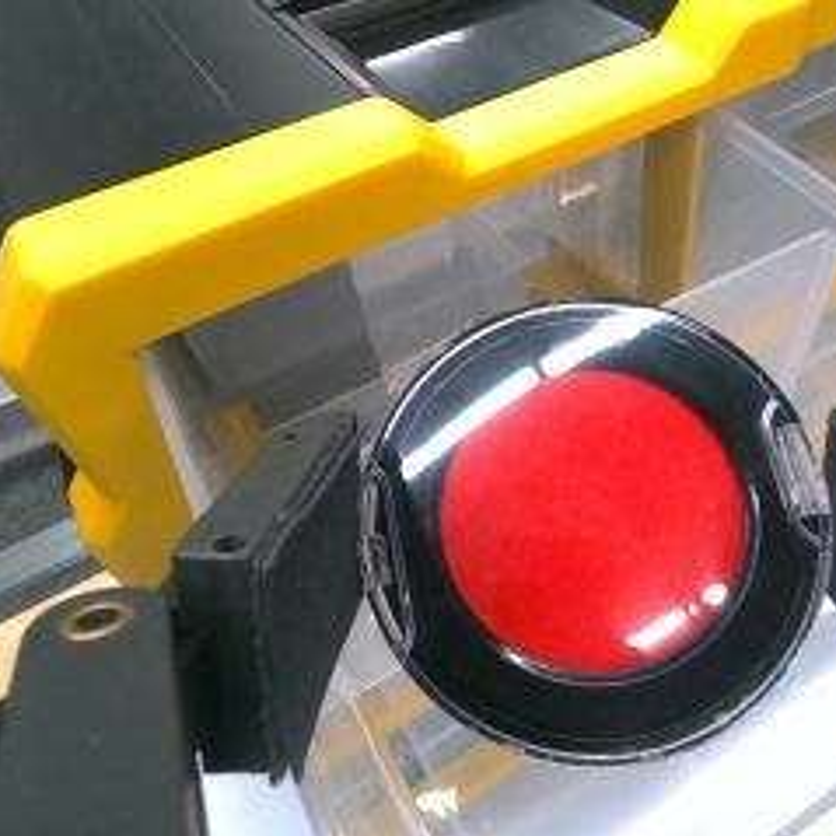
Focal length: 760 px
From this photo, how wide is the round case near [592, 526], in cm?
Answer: The estimated width of the round case near [592, 526] is 5.1cm.
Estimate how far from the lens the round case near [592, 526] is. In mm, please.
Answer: The distance between the lens and the round case near [592, 526] is 82mm.
